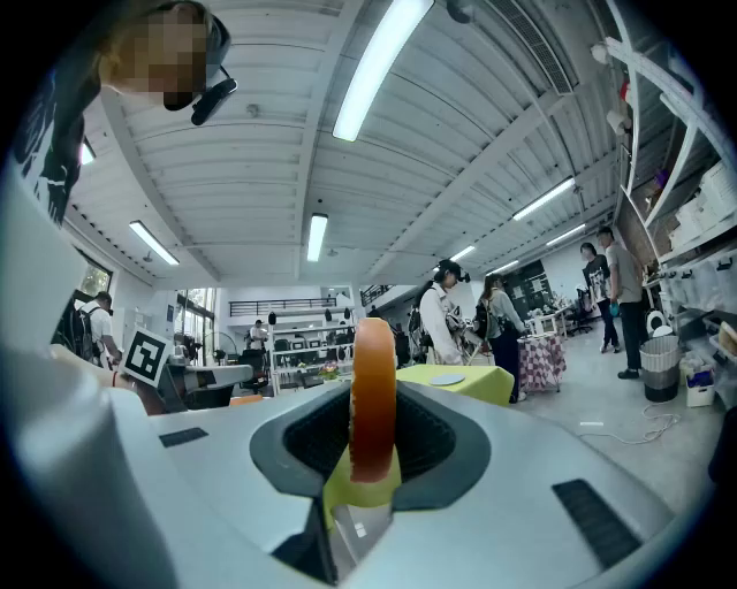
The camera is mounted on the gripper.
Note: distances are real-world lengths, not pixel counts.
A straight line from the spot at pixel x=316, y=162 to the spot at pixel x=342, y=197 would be 0.64 m long.
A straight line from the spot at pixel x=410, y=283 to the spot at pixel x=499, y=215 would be 3.14 m long.
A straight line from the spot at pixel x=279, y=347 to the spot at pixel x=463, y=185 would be 4.35 m long.
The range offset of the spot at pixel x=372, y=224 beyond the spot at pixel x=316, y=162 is 1.29 m.
